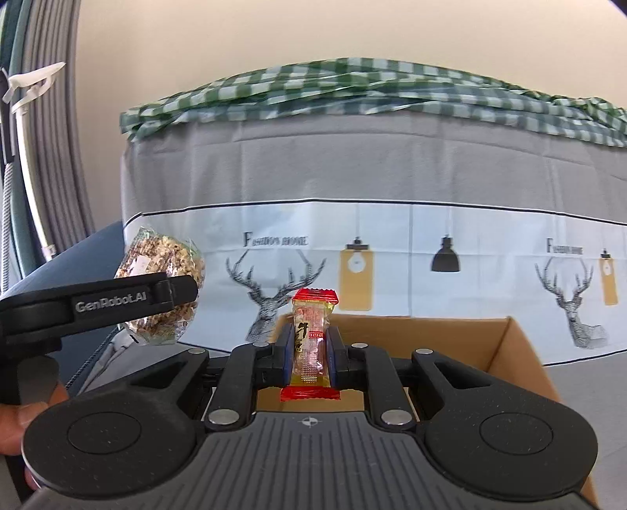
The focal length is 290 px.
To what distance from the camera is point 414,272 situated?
51.5 centimetres

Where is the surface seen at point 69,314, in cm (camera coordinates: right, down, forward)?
(-9.0, 1.9, 8.1)

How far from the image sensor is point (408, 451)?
0.148 feet

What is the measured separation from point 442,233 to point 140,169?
62.6 centimetres

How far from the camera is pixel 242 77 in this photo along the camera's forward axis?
550 millimetres

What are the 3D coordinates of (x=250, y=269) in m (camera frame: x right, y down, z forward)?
(-0.113, 0.011, 0.547)

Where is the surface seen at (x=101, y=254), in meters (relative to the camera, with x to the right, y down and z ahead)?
(-0.400, -0.016, 0.456)

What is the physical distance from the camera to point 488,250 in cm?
48.4

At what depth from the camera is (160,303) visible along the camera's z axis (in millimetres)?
119

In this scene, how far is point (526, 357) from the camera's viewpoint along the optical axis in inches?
9.56

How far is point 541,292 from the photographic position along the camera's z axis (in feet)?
1.468

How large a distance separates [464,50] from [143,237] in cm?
80.9

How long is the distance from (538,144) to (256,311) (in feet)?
2.276

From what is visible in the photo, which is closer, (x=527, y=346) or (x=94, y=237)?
(x=527, y=346)

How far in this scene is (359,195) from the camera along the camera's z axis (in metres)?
0.522

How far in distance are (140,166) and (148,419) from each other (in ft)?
2.055

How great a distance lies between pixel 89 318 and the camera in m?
0.087

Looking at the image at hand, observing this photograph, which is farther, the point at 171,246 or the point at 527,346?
the point at 527,346

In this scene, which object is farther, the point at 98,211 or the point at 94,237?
the point at 98,211

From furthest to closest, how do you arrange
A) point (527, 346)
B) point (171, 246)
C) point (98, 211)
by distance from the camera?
point (98, 211)
point (527, 346)
point (171, 246)

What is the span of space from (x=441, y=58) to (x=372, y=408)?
795 mm

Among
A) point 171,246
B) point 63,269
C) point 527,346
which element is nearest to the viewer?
point 171,246

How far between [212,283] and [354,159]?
0.359m
